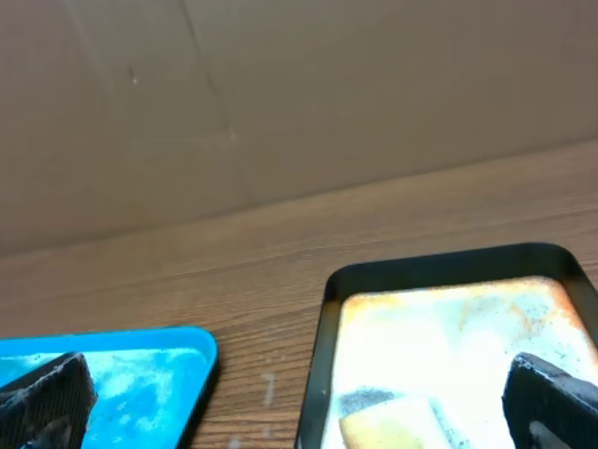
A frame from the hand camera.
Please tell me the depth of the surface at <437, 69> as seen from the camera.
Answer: roughly 21.2 inches
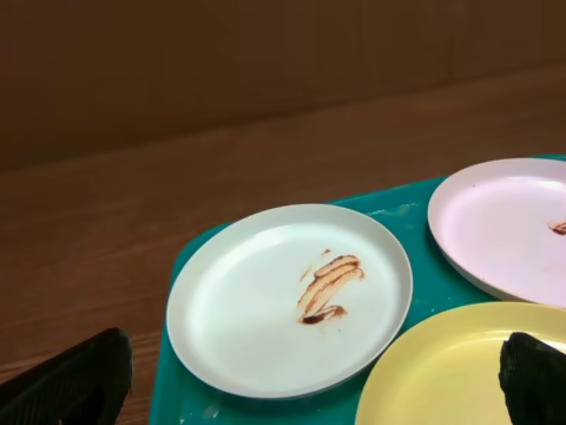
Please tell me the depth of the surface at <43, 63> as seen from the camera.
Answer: roughly 21.7 inches
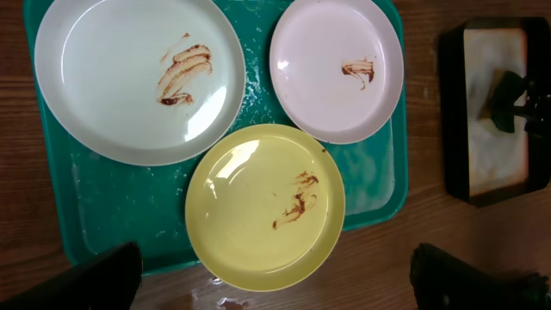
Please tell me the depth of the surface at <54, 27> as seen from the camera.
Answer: roughly 9.6 inches
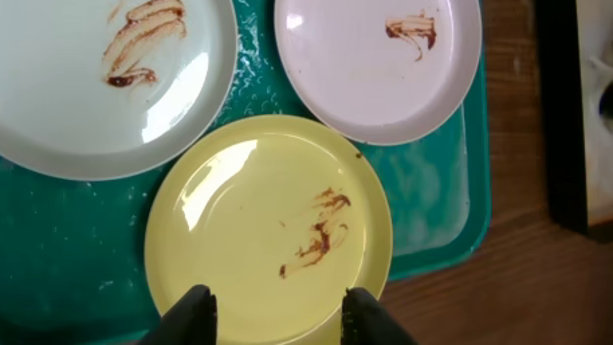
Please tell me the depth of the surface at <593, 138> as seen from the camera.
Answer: roughly 17.7 inches
